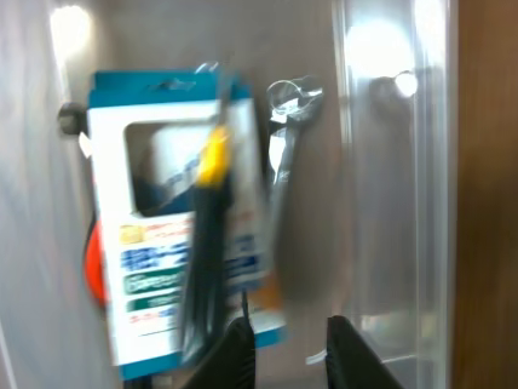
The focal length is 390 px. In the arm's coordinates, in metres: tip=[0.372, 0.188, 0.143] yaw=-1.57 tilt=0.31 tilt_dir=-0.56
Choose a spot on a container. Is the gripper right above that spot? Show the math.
Container: at (9, 47)
Spot straight below the gripper: (254, 239)
Gap right in the image ≈ -0.128 m
Gap up in the image ≈ 0.097 m
Image right, in the arm's axes = (cos(yaw), sin(yaw)) = (cos(-1.57), sin(-1.57)) = (0.001, -1.000)
Image up, in the arm's axes = (-sin(yaw), cos(yaw)) = (1.000, 0.001)
Move = gap right × image right + gap up × image up = -0.128 × (0.001, -1.000) + 0.097 × (1.000, 0.001) = (0.097, 0.128) m
Goal = tip + move = (0.372, 0.188) + (0.097, 0.128) = (0.469, 0.316) m
Length of the move = √(0.097² + 0.128²) = 0.161 m
Lined up (within 0.02 m)? 0.161 ≥ 0.02, so no
